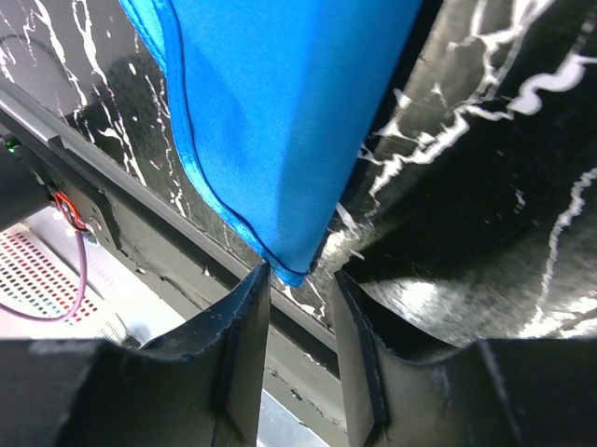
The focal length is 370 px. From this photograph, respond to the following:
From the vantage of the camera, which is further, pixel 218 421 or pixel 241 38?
pixel 241 38

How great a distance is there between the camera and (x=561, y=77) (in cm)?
6.7

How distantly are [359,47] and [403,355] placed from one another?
6.6 cm

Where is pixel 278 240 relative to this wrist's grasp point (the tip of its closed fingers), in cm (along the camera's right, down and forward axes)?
(-0.8, -1.4, 0.0)

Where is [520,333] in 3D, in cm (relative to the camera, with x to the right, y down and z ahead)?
(6.6, 3.2, 10.9)

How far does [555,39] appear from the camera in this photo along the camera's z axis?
6.4cm

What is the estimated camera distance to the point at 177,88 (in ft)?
0.43

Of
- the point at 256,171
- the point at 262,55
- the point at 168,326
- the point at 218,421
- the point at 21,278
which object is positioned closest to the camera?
the point at 218,421

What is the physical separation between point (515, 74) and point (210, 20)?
0.269 feet

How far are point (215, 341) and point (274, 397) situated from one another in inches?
10.26

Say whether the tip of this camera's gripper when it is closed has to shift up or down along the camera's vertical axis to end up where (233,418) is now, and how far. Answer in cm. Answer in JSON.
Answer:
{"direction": "down", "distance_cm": 2.1}

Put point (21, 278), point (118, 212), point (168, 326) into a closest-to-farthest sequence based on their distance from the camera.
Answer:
point (118, 212) → point (168, 326) → point (21, 278)

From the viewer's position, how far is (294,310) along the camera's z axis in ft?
0.67

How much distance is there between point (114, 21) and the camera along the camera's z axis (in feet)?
0.46

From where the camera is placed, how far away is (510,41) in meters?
0.07

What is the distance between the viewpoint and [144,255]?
30.1cm

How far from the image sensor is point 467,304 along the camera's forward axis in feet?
0.38

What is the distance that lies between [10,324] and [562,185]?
720mm

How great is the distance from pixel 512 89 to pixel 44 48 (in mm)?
229

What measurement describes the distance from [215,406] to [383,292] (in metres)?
0.09

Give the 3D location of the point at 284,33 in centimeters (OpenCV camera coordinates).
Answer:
(-0.5, -4.9, 9.2)

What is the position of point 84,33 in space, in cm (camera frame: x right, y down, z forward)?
(-9.7, -8.6, 16.0)

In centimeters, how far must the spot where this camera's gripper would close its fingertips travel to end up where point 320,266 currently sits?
1.1

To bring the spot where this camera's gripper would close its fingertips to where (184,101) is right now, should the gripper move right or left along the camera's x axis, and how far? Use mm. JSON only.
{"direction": "left", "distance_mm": 42}

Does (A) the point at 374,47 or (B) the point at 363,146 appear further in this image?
(B) the point at 363,146

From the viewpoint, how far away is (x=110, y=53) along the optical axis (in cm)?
15.6

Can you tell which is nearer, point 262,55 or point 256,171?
point 262,55
